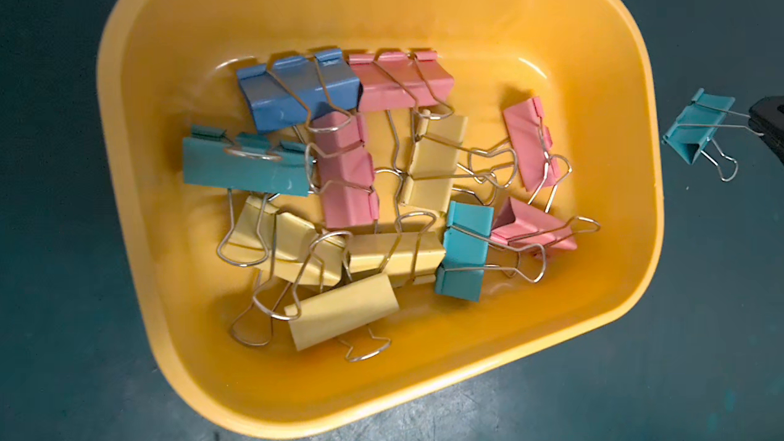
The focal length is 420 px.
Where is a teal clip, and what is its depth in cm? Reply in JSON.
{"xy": [254, 165], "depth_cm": 17.7}
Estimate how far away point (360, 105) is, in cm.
20.4
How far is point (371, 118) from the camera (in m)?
0.219
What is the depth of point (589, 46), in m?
0.234
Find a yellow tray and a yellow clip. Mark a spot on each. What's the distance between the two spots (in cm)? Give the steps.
Yellow tray: at (529, 31), depth ≈ 23.4 cm
Yellow clip: at (348, 307), depth ≈ 19.3 cm
Offset in the image plane ≈ 16.7 cm
Depth offset = 23.4 − 19.3 = 4.1 cm
Total distance = √(offset in the image plane² + depth offset²) = √(16.7² + 4.1²) = 17.2 cm
